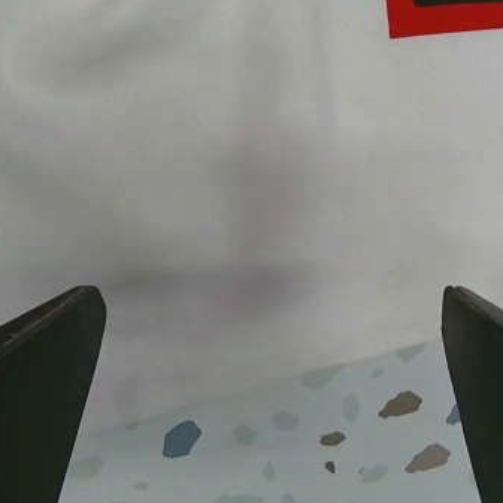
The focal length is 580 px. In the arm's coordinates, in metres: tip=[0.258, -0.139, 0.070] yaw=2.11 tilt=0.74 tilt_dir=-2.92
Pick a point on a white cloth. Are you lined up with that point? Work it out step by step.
White cloth: at (145, 23)
Where the gripper would land if lowered straight down: (229, 247)
Offset right in the picture ≈ -0.026 m
Offset up in the picture ≈ 0.075 m
Picture right, in the arm's axes = (cos(yaw), sin(yaw)) = (cos(2.11), sin(2.11)) = (-0.513, 0.858)
Picture up, in the arm's axes = (-sin(yaw), cos(yaw)) = (-0.858, -0.513)
Move = offset right × picture right + offset up × picture up = -0.026 × (-0.513, 0.858) + 0.075 × (-0.858, -0.513) = (-0.051, -0.061) m
Target = tip + move = (0.258, -0.139) + (-0.051, -0.061) = (0.207, -0.200) m
Distance to move = √((-0.051)² + (-0.061)²) = 0.080 m
Lined up (within 0.02 m)? 0.080 ≥ 0.02, so no
